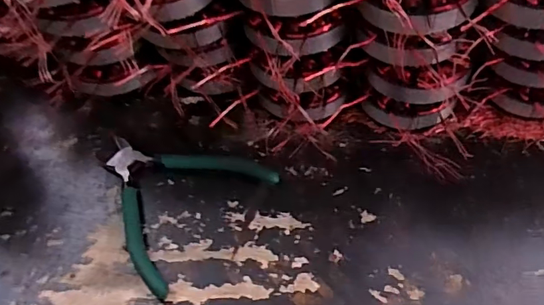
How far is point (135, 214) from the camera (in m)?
0.394
